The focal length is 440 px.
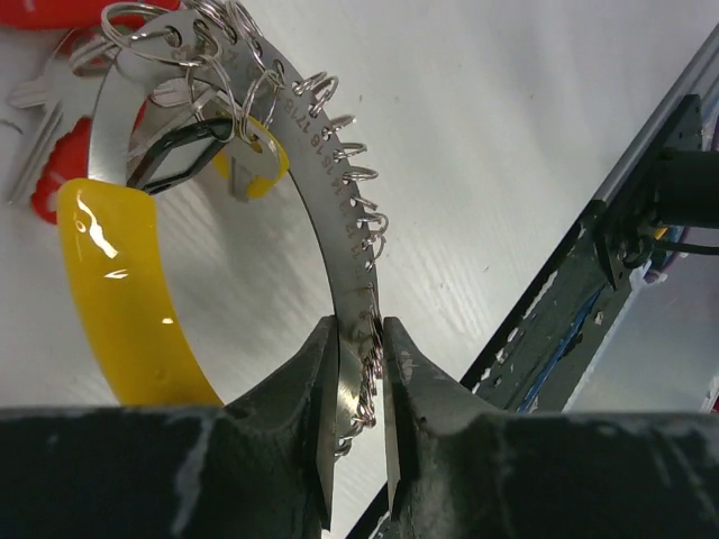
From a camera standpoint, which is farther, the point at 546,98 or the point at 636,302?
the point at 636,302

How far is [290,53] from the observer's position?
162 mm

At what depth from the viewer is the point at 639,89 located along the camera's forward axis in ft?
1.14

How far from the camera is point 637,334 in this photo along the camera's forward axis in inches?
17.20

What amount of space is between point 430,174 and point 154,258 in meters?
0.16

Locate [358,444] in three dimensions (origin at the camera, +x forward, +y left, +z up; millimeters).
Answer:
(224, 4, -90)

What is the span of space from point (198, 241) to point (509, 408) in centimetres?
24.7

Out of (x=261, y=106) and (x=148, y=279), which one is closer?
(x=148, y=279)

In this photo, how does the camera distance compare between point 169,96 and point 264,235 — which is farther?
point 264,235

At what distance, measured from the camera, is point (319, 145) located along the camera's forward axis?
0.411 feet

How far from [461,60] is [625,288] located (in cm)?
27.6

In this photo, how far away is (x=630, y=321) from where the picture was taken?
1.376ft

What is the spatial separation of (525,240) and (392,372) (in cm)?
21.7

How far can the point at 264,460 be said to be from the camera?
0.148 ft

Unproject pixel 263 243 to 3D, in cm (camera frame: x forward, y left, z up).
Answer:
(17.0, 4.0, 1.0)

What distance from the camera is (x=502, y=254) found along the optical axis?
27.1cm

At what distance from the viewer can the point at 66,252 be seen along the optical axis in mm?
76
